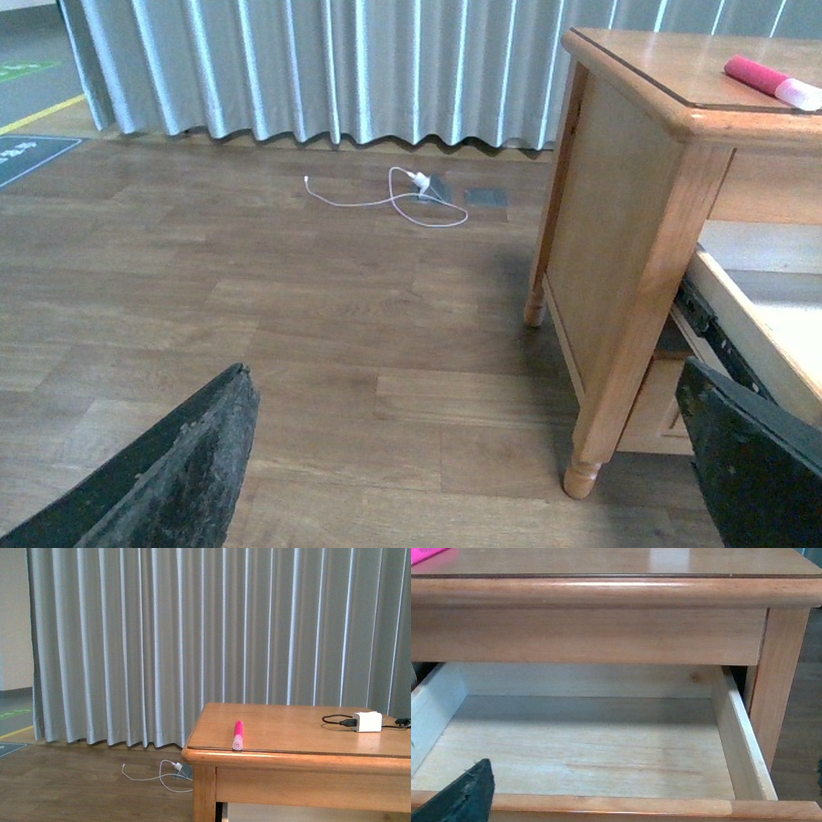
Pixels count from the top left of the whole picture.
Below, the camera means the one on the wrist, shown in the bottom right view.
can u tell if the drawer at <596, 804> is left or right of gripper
left

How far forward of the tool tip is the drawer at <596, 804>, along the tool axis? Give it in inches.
4.0

